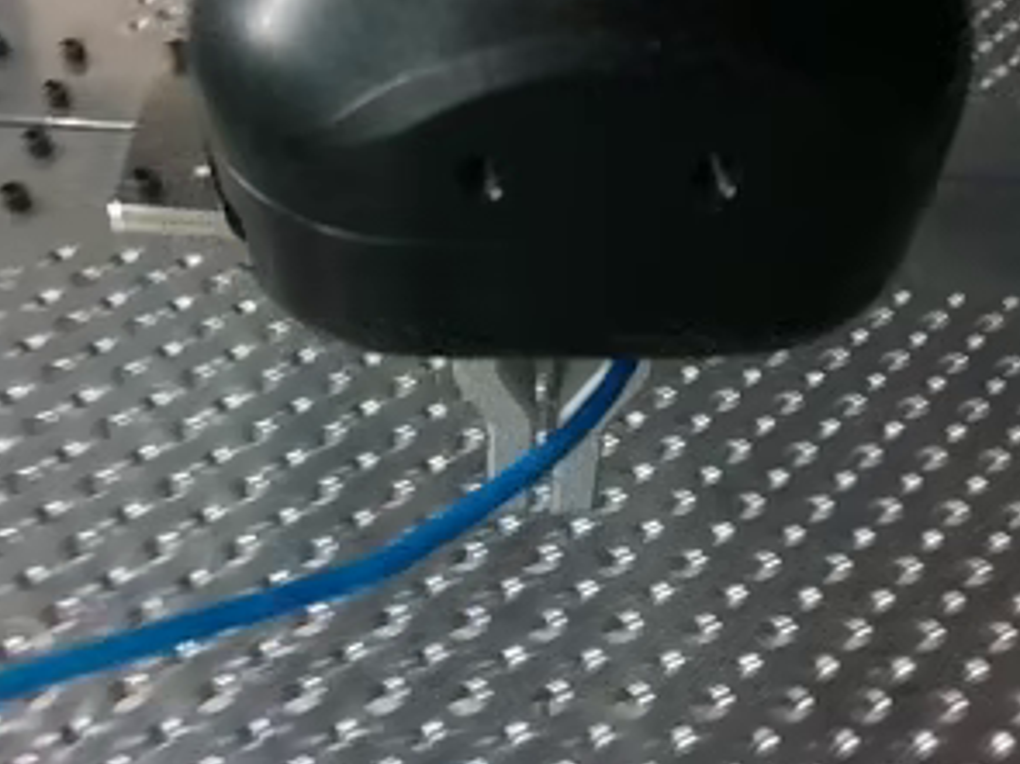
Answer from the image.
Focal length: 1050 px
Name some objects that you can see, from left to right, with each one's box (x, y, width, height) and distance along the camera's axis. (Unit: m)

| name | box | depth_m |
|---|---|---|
| black bolt | [0, 183, 35, 31] | 0.347 |
| black bolt | [21, 124, 34, 35] | 0.367 |
| black bolt | [41, 80, 32, 31] | 0.385 |
| black bolt | [59, 38, 31, 31] | 0.405 |
| black bolt | [128, 166, 38, 38] | 0.355 |

